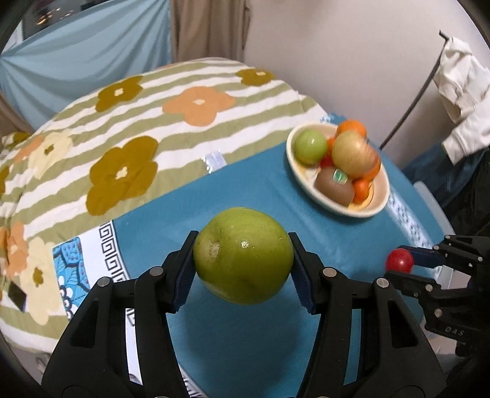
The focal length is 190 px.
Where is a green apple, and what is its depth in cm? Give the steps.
Location: (311, 146)
Endpoints: (298, 135), (322, 159)
Apparent size = sqrt((322 - 298)^2 + (159 - 135)^2) = 34 px
Real size: about 5.2 cm
Distance from the camera = focal length * real size / apparent size = 190 * 5.2 / 34 = 29.1 cm
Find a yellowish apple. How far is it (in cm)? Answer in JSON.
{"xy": [352, 155], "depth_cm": 21.9}
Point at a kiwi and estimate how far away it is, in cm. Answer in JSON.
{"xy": [334, 187], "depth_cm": 23.7}
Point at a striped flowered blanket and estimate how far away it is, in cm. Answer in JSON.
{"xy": [122, 129], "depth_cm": 56.4}
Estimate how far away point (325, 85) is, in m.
0.83
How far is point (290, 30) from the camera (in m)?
0.77
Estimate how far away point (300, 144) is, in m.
0.27
